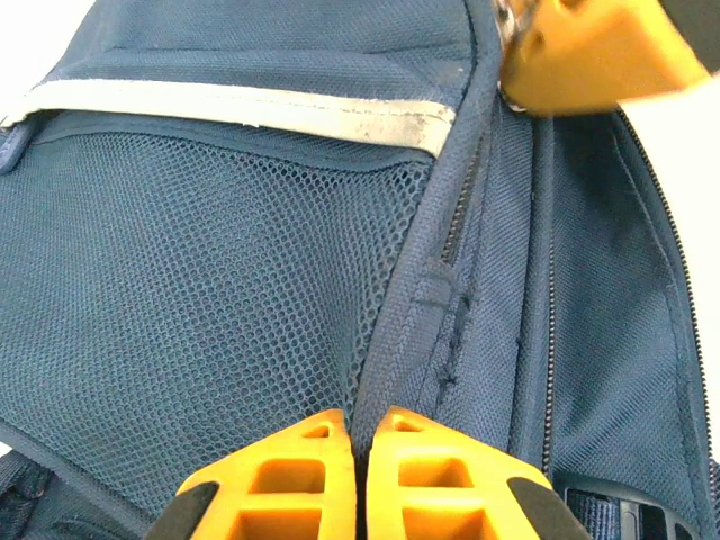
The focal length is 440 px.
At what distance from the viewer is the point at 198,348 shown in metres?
0.105

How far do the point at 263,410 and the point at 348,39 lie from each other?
0.280 ft

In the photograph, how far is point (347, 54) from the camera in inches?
3.82

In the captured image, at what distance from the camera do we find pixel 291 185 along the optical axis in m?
0.104

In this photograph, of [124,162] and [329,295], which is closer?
[329,295]

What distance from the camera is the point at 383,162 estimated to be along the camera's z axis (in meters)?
0.088

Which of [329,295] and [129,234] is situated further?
[129,234]

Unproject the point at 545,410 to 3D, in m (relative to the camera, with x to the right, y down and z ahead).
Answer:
(0.048, 0.036, 0.111)

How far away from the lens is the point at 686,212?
178mm

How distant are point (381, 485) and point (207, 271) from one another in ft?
0.224

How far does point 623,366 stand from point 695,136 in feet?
0.413

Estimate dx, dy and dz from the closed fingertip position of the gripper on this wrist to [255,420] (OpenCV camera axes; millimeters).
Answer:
(-23, -1, 2)

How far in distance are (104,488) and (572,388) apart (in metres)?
0.130

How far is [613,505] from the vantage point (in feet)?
0.378

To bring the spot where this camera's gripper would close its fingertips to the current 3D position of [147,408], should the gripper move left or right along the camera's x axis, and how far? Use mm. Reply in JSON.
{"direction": "left", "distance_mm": 52}

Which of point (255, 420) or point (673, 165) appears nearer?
point (255, 420)

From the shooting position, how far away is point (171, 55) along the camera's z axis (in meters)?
0.125

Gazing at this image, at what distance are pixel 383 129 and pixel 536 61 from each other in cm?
4.4

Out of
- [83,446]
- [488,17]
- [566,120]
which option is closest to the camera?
[488,17]

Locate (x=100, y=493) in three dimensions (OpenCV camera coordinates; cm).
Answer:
(-6.3, 5.6, 10.7)

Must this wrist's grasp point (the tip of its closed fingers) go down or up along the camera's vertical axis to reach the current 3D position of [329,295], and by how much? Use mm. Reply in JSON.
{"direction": "up", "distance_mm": 28}

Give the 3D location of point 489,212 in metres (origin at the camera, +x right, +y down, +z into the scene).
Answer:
(0.033, -0.013, 0.107)

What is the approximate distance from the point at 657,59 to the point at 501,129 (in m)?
0.035

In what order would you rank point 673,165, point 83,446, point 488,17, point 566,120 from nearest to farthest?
1. point 488,17
2. point 83,446
3. point 566,120
4. point 673,165

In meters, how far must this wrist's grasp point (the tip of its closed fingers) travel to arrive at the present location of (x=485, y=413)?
0.029

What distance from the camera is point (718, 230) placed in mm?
172

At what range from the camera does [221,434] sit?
0.099m
